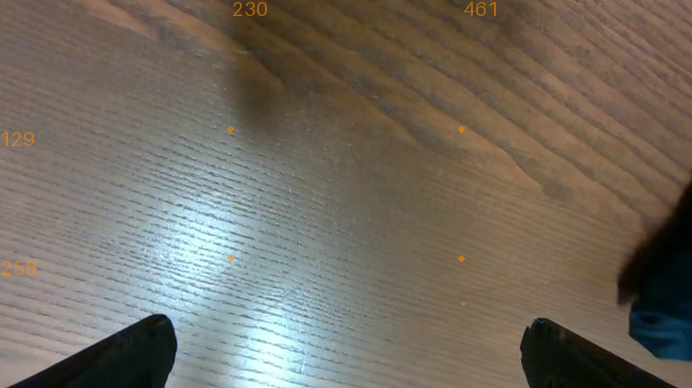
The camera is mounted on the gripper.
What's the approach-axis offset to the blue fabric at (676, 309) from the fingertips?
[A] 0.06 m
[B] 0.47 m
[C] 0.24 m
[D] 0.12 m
[D]
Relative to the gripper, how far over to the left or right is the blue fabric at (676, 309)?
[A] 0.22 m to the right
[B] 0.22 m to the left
[A]
